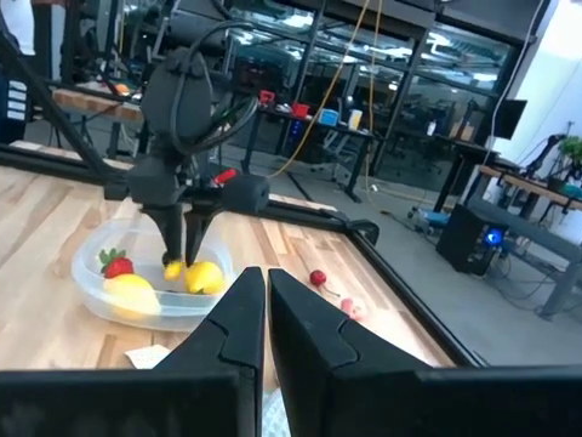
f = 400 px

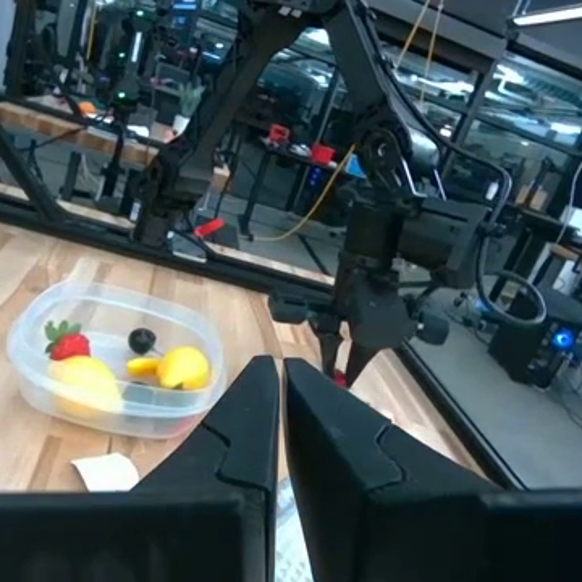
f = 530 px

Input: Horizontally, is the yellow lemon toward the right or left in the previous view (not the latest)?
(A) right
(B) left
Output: (B) left
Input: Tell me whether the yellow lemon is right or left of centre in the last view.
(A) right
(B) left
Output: (B) left
